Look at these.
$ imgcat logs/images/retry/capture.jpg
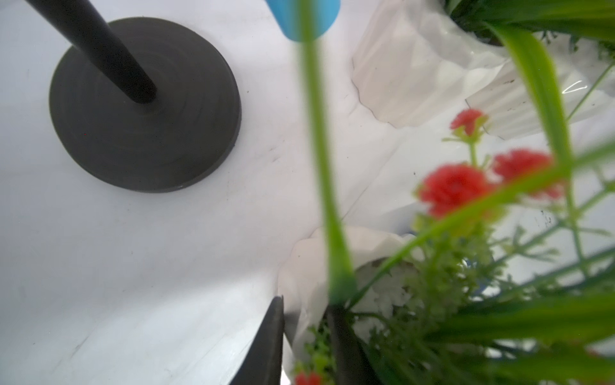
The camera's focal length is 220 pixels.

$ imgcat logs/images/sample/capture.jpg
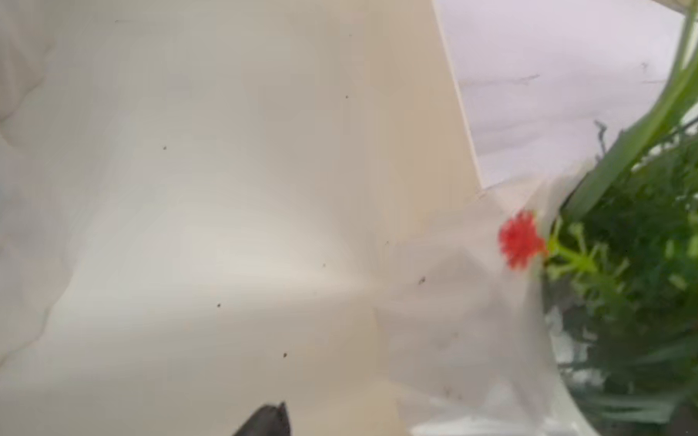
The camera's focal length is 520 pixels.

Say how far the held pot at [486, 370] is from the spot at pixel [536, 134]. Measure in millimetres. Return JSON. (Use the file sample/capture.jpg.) {"result_mm": 235}
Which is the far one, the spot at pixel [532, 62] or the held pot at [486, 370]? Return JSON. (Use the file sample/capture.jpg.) {"result": "spot at pixel [532, 62]"}
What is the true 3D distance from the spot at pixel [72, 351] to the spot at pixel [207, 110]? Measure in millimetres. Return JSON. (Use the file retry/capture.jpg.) {"result_mm": 156}
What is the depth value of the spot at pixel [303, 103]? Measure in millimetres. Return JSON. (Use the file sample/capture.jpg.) {"result_mm": 294}
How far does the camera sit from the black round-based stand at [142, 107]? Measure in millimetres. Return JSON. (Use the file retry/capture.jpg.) {"result_mm": 134}
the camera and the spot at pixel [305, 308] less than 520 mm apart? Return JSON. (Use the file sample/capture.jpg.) {"result": true}
